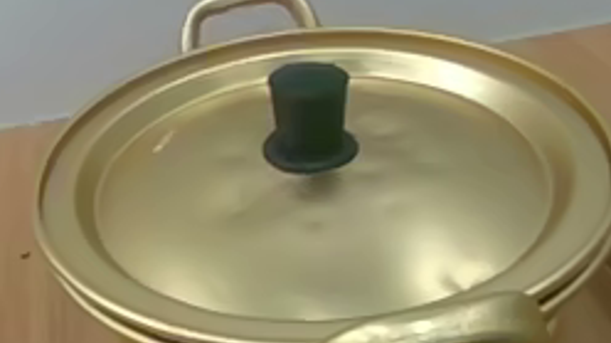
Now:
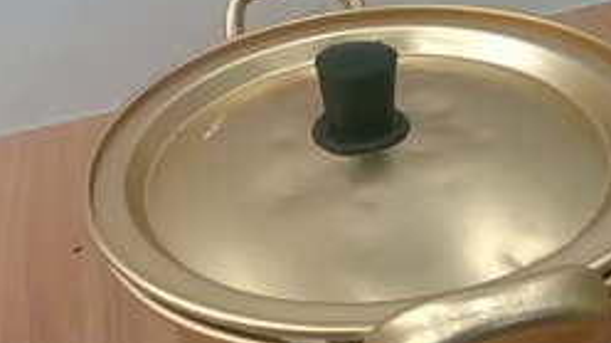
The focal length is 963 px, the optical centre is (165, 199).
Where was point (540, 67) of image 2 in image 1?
[487, 95]
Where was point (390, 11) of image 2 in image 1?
[344, 32]
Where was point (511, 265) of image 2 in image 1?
[451, 288]
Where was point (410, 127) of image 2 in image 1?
[358, 148]
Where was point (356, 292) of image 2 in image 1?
[299, 309]
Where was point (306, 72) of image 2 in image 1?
[259, 90]
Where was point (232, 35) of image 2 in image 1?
[187, 50]
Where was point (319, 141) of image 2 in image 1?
[268, 159]
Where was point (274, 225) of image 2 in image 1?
[222, 240]
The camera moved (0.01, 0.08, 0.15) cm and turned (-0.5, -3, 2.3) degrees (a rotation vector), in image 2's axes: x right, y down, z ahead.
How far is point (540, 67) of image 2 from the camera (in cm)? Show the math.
Match in image 1: (487, 95)
Lens distortion: small
With the camera's turn undone = (487, 95) rotated by (0.5, 3, -2.3) degrees = (540, 70)
Shift in y = 70 - 67 = 3 px, too small to triangulate
Estimated depth: about 30.3 cm
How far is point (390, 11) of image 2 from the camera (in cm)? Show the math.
Match in image 1: (344, 32)
Lens distortion: small
With the camera's turn undone = (344, 32) rotated by (0.5, 3, -2.3) degrees = (390, 13)
Shift in y = 13 - 11 = 2 px, too small to triangulate
Estimated depth: about 34.3 cm
